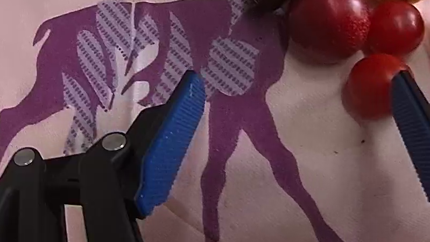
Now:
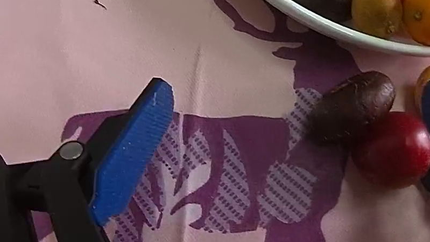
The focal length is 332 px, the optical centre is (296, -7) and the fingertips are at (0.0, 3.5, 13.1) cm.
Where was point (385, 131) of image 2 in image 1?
out of view
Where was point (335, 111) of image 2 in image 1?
out of view
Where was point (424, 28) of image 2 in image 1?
out of view
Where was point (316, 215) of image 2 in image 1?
[260, 89]
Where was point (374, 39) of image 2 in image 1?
out of view
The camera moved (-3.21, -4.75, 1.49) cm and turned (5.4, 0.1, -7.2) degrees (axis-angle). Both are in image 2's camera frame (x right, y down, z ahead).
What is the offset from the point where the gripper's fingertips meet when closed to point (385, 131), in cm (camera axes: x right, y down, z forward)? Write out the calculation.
Same point in image 1: out of view, so can't triangulate
Estimated depth: about 12.9 cm
Right of the camera: about 3.8 cm
Down from the camera: about 5.9 cm
Offset = (right, down, depth) - fingertips = (3.8, 5.9, 12.9) - (0.0, 3.5, 13.1) = (3.8, 2.4, -0.2) cm
If I closed now, would that point be between the fingertips? no
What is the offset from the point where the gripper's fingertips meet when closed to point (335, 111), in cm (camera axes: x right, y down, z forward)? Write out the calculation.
Same point in image 1: out of view, so can't triangulate
Estimated depth: about 13.3 cm
Right of the camera: about 1.6 cm
Down from the camera: about 5.0 cm
Offset = (right, down, depth) - fingertips = (1.6, 5.0, 13.3) - (0.0, 3.5, 13.1) = (1.6, 1.5, 0.2) cm
If I closed now, would that point be between the fingertips? maybe
